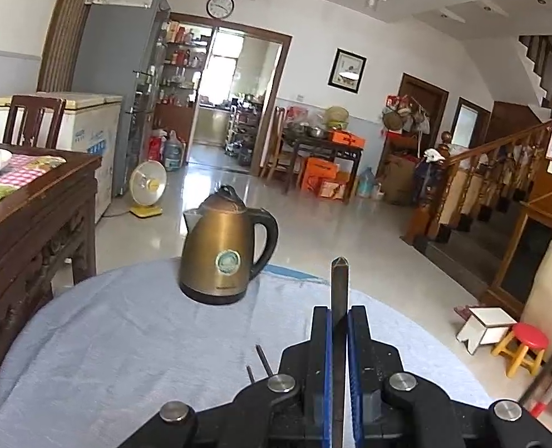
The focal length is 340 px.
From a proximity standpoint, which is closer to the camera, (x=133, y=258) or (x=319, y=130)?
(x=133, y=258)

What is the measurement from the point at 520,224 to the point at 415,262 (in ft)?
3.594

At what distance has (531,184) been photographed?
3122 mm

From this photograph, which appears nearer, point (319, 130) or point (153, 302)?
point (153, 302)

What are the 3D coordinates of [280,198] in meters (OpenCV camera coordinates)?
(0.052, -0.290, 3.929)

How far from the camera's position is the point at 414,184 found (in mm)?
4728

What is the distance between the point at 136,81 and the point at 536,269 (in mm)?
3392

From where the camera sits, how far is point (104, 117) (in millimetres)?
1986

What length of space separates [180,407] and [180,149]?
4.430 m

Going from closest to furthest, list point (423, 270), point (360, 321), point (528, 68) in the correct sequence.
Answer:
1. point (360, 321)
2. point (423, 270)
3. point (528, 68)

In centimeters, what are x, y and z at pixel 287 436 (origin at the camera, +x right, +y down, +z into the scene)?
(0.1, 4.6, 6.5)

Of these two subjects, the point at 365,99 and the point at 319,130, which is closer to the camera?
the point at 319,130

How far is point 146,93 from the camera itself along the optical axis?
307.9cm

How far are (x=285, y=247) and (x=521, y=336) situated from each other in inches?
71.36

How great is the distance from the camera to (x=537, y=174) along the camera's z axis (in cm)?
182.0

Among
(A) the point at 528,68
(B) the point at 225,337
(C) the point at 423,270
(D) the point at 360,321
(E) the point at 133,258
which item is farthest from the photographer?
(A) the point at 528,68

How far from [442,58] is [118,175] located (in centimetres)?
497.8

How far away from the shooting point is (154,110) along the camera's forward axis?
4087 millimetres

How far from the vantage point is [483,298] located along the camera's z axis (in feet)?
7.167

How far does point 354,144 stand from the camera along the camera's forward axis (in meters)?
4.180

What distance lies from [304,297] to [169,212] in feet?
7.498

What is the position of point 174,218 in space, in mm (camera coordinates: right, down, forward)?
(-839, -49, 2727)

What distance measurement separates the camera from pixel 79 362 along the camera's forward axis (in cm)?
44.5
